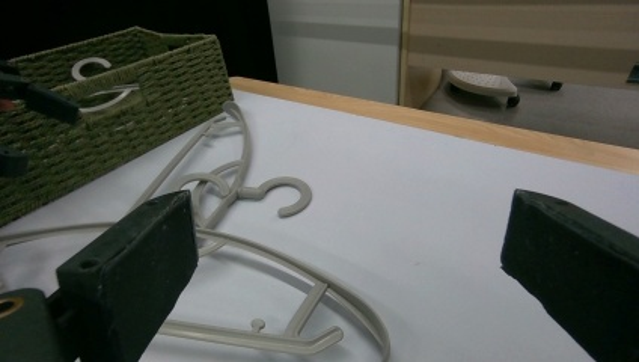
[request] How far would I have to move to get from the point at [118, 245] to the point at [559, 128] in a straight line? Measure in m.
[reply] 1.814 m.
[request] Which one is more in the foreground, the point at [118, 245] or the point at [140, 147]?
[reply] The point at [118, 245].
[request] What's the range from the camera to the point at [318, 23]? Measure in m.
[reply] 1.566 m.
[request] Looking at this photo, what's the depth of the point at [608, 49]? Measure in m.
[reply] 1.054 m.
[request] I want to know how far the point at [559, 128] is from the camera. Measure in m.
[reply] 1.466 m.
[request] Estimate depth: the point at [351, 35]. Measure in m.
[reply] 1.515 m.
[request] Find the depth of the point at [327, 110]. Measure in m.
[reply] 0.528 m.
